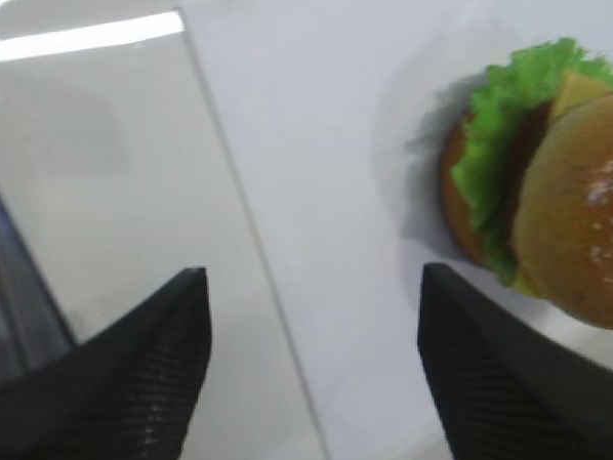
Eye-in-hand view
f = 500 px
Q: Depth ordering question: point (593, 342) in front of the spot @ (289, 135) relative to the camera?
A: No
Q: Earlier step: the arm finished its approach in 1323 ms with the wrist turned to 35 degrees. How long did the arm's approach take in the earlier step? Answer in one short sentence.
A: The approach took 1323 ms.
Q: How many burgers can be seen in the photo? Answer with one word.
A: One
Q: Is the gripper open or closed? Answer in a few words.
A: The gripper is open.
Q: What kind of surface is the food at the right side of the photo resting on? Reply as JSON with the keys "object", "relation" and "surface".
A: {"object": "burger", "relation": "on", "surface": "white surface"}
